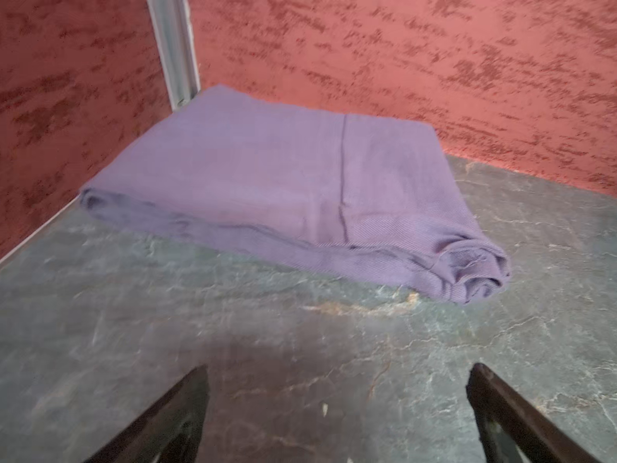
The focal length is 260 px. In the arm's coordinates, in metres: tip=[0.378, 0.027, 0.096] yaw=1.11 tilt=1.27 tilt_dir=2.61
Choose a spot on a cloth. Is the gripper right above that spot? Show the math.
Cloth: pixel (322, 191)
Going straight down, the gripper lands at: (308, 430)
Gap right in the image ≈ -0.003 m
Gap up in the image ≈ 0.188 m
Image right, in the arm's axes = (cos(yaw), sin(yaw)) = (cos(1.11), sin(1.11)) = (0.445, 0.896)
Image up, in the arm's axes = (-sin(yaw), cos(yaw)) = (-0.896, 0.445)
Move = gap right · image right + gap up · image up = -0.003 · (0.445, 0.896) + 0.188 · (-0.896, 0.445) = (-0.170, 0.081) m
Target = tip + move = (0.378, 0.027) + (-0.170, 0.081) = (0.208, 0.108) m
Distance to move = √((-0.170)² + 0.081²) = 0.188 m
Lined up (within 0.02 m)? 0.188 ≥ 0.02, so no
